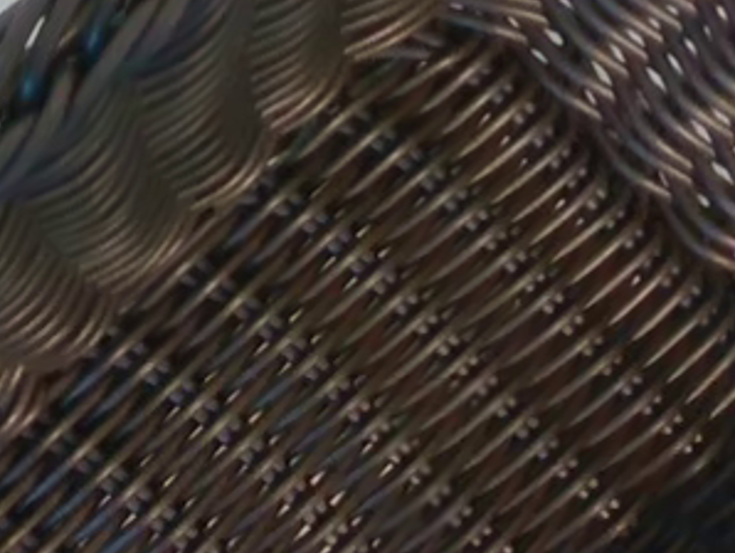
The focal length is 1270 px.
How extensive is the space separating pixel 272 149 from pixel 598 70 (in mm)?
73

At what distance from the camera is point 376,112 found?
0.28 m

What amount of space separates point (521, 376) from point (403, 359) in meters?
0.03

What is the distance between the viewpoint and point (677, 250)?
300mm

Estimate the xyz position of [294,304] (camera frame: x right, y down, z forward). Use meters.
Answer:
(-0.016, 0.006, 0.279)

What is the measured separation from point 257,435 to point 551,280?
0.07 meters

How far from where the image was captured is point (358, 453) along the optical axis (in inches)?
11.21

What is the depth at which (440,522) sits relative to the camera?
0.29m

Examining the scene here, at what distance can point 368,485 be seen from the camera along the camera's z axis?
11.25 inches

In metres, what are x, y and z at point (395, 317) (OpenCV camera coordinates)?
(0.006, 0.009, 0.285)

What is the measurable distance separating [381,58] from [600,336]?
0.265ft

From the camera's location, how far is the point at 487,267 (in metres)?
0.29

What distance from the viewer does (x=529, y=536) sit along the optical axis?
11.62 inches

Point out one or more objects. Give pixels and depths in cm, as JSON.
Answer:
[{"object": "woven basket floor", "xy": [245, 391], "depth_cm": 27.8}]

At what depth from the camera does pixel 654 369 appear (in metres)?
0.30
